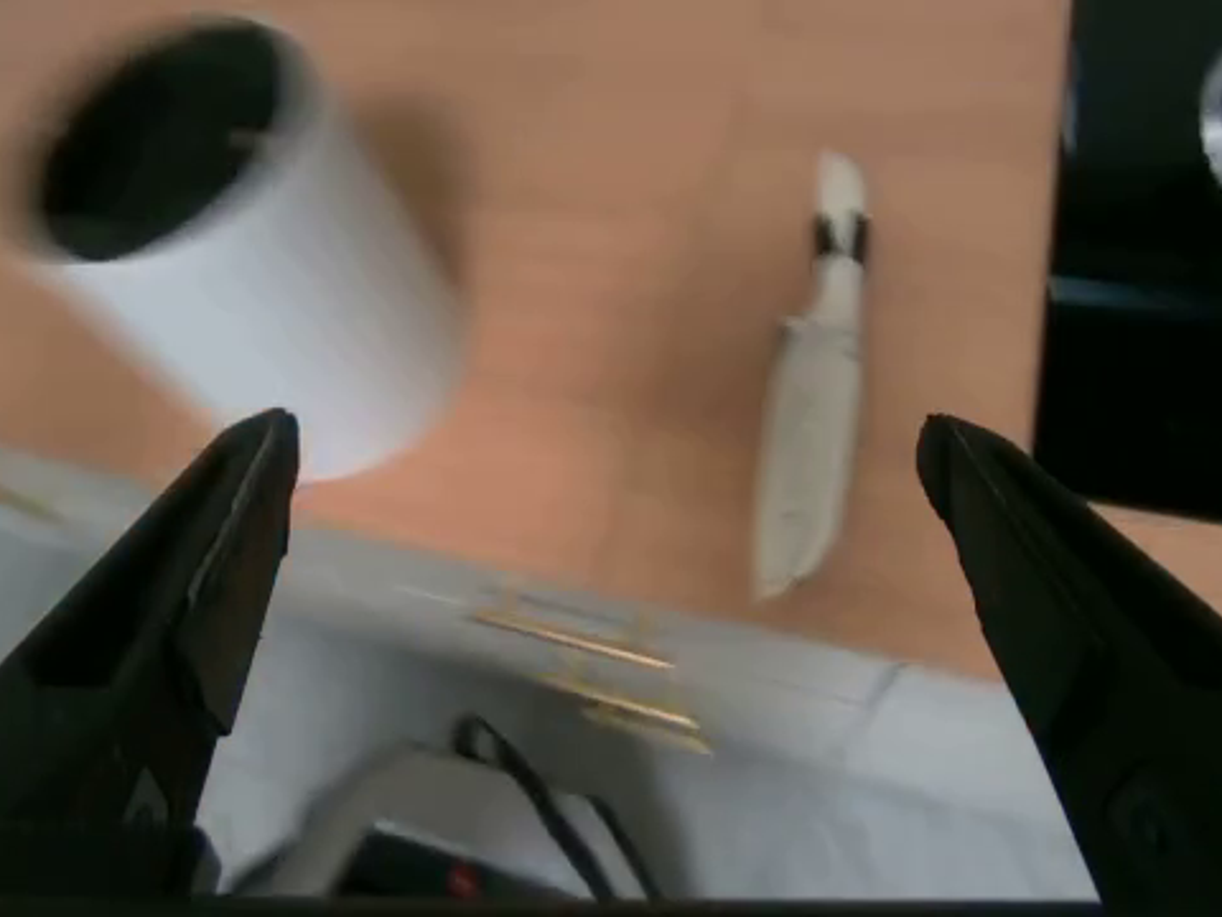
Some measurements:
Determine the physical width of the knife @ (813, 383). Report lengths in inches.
2.0 inches

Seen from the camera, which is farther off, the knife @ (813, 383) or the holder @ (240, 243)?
The knife

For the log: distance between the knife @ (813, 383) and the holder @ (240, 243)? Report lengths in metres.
0.301 metres

